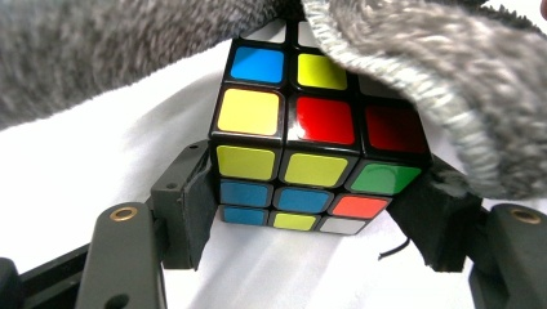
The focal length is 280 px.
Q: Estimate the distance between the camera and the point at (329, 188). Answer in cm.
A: 7.7
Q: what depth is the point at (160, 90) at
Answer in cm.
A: 14.7
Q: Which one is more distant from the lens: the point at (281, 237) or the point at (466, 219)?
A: point at (281, 237)
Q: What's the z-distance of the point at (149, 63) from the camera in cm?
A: 7.0
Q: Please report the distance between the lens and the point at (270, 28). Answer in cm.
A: 8.4
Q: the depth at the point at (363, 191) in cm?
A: 7.6
